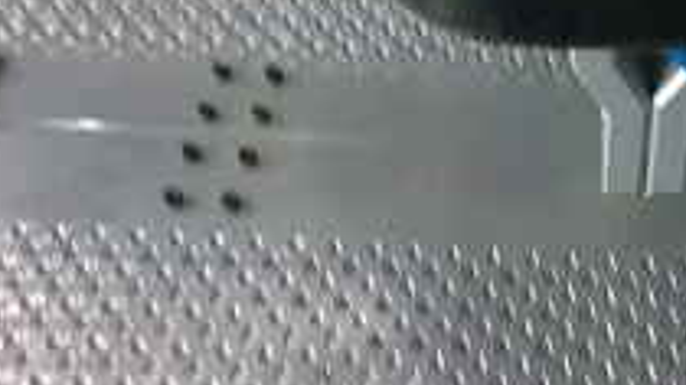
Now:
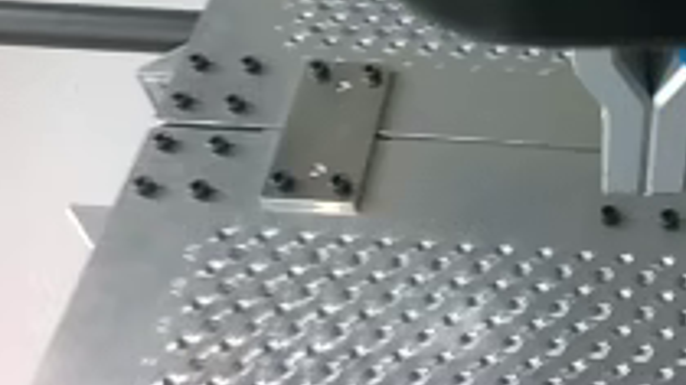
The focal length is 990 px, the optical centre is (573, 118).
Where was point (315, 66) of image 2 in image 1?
out of view
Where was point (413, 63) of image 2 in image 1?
[23, 48]
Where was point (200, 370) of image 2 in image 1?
out of view
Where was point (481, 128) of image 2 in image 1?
[74, 114]
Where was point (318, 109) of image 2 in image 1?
out of view
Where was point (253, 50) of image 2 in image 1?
out of view
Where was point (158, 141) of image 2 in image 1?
out of view
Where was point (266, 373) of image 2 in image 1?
out of view
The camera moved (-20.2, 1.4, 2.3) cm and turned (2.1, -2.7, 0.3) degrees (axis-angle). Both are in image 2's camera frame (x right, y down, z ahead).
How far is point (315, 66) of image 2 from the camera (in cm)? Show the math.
Match in image 1: out of view, so can't triangulate
Depth ~ 56.7 cm
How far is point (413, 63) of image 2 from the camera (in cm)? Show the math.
Match in image 1: (23, 48)
Lens distortion: small
Without the rotation = (23, 48) rotated by (-2.1, 2.7, -0.3) degrees = (83, 88)
Shift in x = 83 - 413 = -330 px
Pixels from centre = 83 - 573 = -490 px
Depth = (focal length * move right - pixels from centre * move ahead) / shift = (990 * (-20.2) - (-490) * 2.3) / (-330) = (-19998 - (-1127)) / (-330) = -18871 / (-330) = 57.2 cm
